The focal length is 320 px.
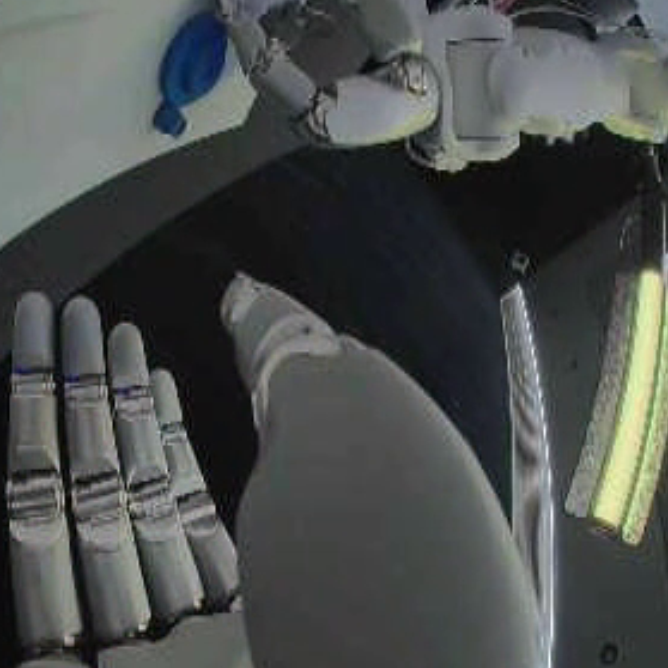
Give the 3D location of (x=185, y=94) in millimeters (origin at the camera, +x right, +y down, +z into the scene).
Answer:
(-99, -149, 204)

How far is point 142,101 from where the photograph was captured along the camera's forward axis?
0.182 meters

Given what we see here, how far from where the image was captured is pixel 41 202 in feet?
0.468

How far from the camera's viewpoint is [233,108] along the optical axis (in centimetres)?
31.8

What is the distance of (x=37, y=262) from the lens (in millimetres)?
167

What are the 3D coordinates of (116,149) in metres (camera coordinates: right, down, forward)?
(-0.147, -0.116, 0.187)

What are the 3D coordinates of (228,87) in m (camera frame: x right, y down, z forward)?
(-0.090, -0.198, 0.277)

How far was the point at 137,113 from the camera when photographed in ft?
0.609

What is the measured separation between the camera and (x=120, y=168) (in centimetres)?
20.6

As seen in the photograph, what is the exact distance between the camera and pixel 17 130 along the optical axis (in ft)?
0.329

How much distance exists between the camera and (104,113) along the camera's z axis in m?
0.155

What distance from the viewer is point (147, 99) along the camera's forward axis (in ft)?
0.607
